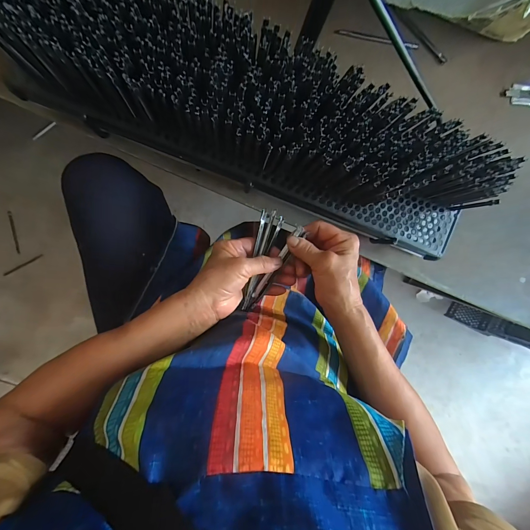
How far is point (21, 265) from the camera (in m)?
0.942
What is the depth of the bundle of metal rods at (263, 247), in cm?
36.6
